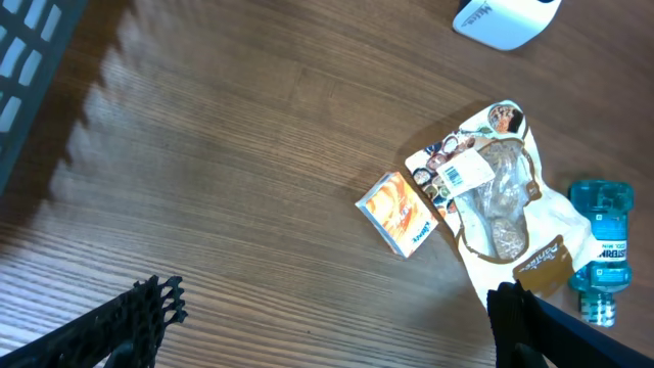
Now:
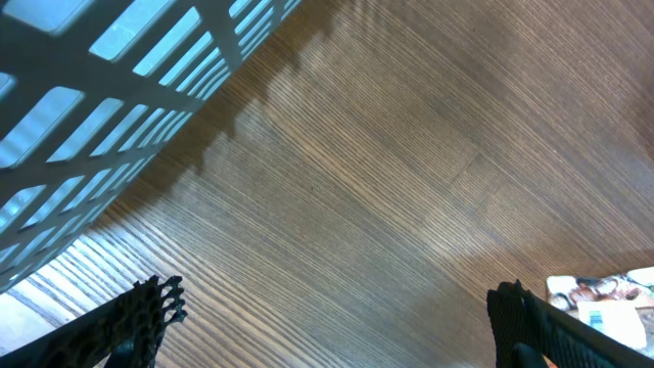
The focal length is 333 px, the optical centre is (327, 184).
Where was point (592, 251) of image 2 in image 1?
[435, 117]
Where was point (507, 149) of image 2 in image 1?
[326, 57]
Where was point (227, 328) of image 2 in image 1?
hidden
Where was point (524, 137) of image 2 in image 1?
[336, 43]
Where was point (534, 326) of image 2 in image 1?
on the gripper
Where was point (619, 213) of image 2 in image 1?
[443, 78]
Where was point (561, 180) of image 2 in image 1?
[383, 67]
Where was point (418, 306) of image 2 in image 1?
[305, 213]
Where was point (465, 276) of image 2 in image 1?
[336, 174]
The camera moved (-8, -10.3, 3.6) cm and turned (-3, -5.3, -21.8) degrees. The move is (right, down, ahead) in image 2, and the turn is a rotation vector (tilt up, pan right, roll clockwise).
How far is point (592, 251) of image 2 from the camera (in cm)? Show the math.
Match in image 1: (435, 117)
Lens distortion: small
With the camera's turn undone = (435, 117) rotated by (3, 5.3, 21.8) degrees = (492, 149)
Shift in y = 149 - 251 = -102 px
Pixels from centre = 149 - 184 = -35 px
Depth = (focal length * move down - pixels from centre * move ahead) / shift = (333 * (-10.3) - (-35) * 3.6) / (-102) = (-3429.9 - (-126)) / (-102) = -3303.9 / (-102) = 32.4 cm
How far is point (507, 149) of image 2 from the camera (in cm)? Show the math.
Match in image 1: (326, 57)
Lens distortion: small
With the camera's turn undone = (326, 57) rotated by (3, 5.3, 21.8) degrees = (409, 50)
Shift in y = 50 - 149 = -99 px
Pixels from centre = 50 - 184 = -134 px
Depth = (focal length * move down - pixels from centre * move ahead) / shift = (333 * (-10.3) - (-134) * 3.6) / (-99) = (-3429.9 - (-482.4)) / (-99) = -2947.5 / (-99) = 29.8 cm
